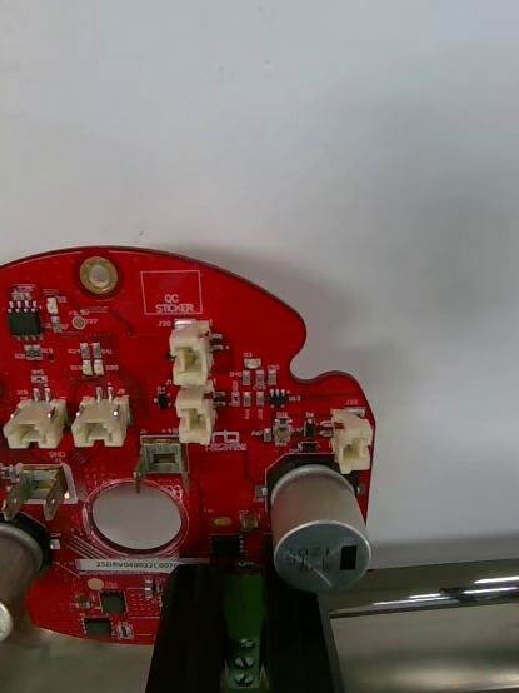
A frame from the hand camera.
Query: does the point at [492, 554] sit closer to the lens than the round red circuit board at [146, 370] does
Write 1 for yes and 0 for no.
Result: 0
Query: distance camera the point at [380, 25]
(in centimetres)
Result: approx. 8.9 centimetres
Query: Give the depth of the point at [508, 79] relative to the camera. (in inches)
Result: approx. 3.7 inches
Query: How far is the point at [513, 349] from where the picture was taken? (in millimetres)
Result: approx. 117 millimetres
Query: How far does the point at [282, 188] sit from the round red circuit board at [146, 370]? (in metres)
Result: approx. 0.045 metres
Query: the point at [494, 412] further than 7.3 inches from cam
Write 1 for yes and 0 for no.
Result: 0
